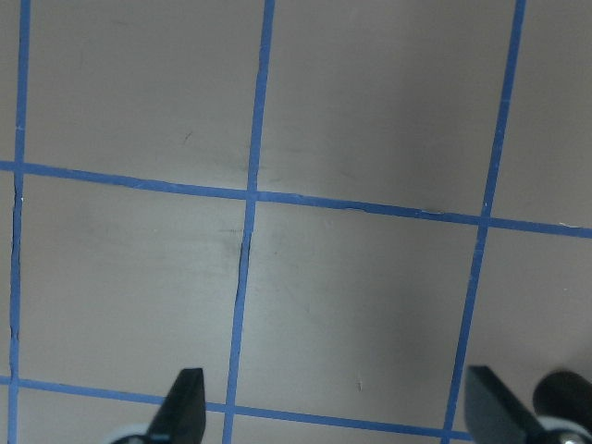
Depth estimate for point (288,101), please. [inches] Depth: 16.8 inches.
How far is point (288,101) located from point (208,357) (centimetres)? Estimated: 28.4 centimetres.
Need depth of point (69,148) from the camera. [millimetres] Estimated at 438 millimetres.
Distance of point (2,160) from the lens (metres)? Roughly 0.440 metres from the viewpoint.
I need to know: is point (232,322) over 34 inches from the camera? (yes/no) no
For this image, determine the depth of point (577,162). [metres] Somewhere near 0.430 metres.
